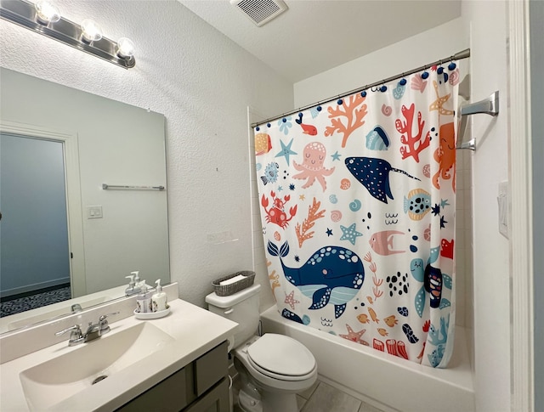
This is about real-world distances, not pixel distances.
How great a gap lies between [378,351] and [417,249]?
0.73 metres

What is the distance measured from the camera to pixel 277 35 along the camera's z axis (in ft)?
5.49

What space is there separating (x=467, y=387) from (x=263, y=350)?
41.7 inches

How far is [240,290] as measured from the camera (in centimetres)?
152

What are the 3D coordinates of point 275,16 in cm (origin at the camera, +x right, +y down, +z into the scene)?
(3, -128, 150)

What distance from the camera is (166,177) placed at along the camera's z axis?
1330 mm

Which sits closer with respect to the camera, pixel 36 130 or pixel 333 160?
pixel 36 130

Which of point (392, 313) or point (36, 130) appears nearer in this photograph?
point (36, 130)

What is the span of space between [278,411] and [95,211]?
146 centimetres

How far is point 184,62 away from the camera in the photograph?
1430mm

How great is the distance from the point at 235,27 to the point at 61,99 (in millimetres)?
1230

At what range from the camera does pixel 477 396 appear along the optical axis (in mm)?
1012

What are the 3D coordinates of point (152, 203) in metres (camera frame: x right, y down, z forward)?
(-0.69, -0.01, 1.27)

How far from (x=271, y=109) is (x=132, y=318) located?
1.91m

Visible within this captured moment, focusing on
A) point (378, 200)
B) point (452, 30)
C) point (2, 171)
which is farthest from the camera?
point (452, 30)

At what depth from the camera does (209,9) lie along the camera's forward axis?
57.3 inches

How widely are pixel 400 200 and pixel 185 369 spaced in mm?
1320

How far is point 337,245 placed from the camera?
1.53m

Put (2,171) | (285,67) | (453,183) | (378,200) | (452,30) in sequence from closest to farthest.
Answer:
(2,171) → (453,183) → (378,200) → (452,30) → (285,67)

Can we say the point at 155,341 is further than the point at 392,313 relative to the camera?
No

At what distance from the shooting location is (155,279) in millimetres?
1264

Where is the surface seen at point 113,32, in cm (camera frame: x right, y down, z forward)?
(-81, -89, 113)

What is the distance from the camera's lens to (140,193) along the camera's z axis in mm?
1229
